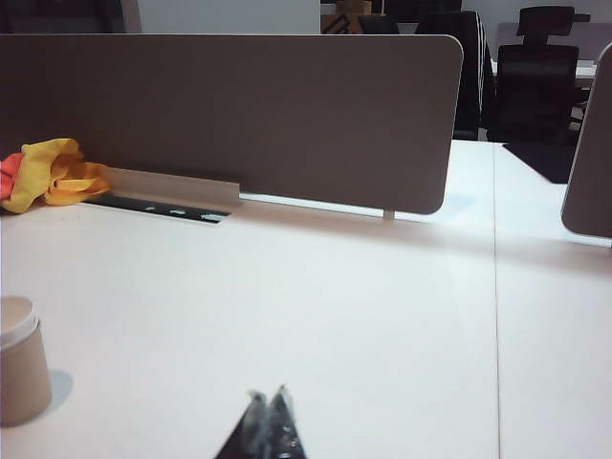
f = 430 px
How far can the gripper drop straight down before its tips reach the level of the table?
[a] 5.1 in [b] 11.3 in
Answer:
[b] 11.3 in
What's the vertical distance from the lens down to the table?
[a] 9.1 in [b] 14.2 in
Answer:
[b] 14.2 in
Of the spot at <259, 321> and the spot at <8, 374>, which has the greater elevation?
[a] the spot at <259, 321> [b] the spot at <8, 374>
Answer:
[b] the spot at <8, 374>
